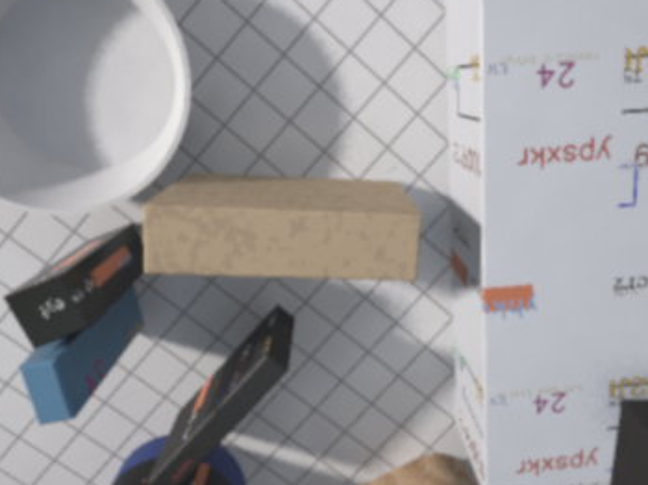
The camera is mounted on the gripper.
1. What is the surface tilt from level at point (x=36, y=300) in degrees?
0
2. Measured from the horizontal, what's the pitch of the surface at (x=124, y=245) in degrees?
90
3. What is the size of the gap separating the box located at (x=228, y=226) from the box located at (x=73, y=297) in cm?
2.0
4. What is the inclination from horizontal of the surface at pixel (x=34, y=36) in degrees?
0
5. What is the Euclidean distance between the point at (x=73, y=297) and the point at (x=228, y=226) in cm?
4.8
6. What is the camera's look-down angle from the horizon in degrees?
74
